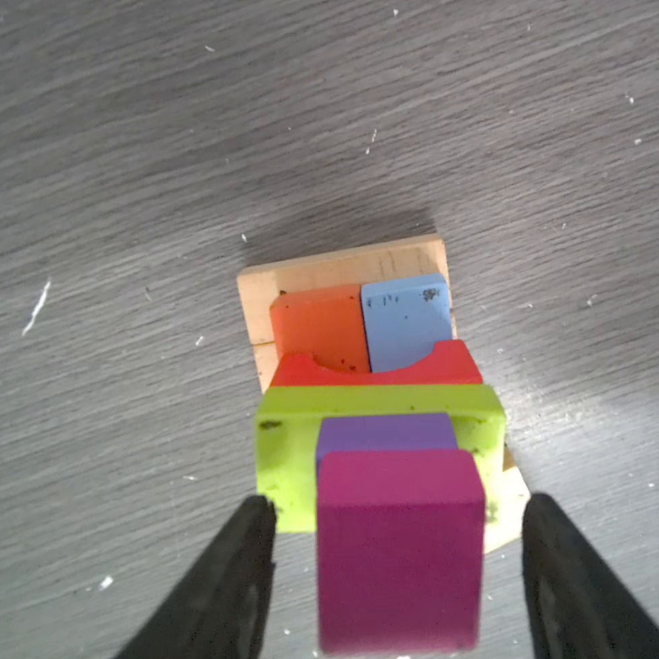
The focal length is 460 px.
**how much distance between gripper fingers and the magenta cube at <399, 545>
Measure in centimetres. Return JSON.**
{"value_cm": 1.5}

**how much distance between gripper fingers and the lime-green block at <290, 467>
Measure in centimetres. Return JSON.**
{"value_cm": 2.8}

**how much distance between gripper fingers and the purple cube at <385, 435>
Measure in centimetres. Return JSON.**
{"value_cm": 1.7}

